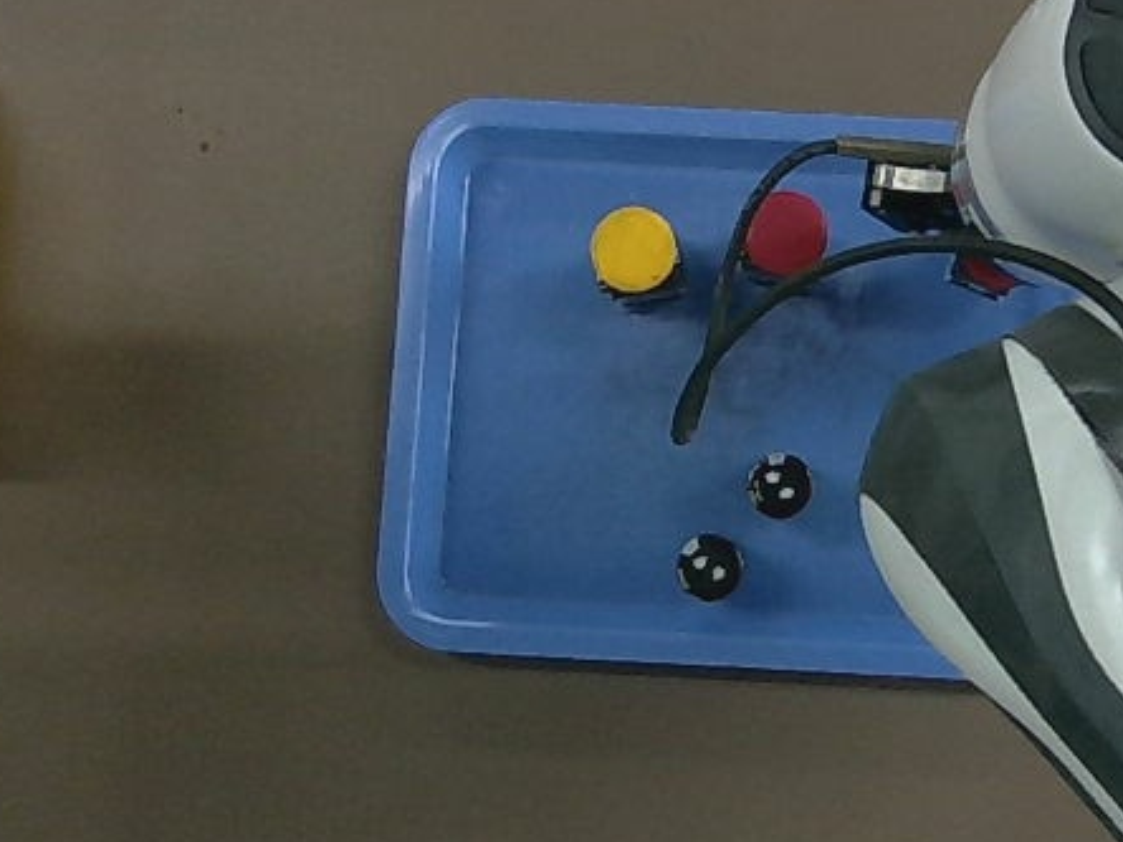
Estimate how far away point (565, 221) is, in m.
0.860
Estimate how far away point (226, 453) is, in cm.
84.9
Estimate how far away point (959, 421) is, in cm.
46.9
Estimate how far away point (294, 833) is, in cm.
83.2
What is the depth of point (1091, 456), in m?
0.455
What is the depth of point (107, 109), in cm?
86.8
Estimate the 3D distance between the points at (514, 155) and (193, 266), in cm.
16.9
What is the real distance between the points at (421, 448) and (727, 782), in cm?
21.8
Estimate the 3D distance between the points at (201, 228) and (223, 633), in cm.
20.0
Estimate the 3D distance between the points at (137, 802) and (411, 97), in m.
0.366
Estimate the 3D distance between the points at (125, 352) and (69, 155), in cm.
10.4
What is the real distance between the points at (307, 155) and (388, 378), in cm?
12.3
